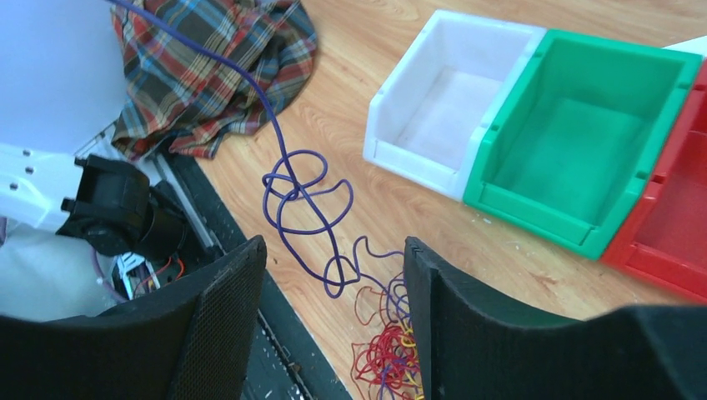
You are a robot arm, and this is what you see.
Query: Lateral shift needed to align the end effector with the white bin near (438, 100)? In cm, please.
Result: 11.3 to the right
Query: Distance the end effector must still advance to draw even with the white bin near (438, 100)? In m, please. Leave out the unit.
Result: 0.294
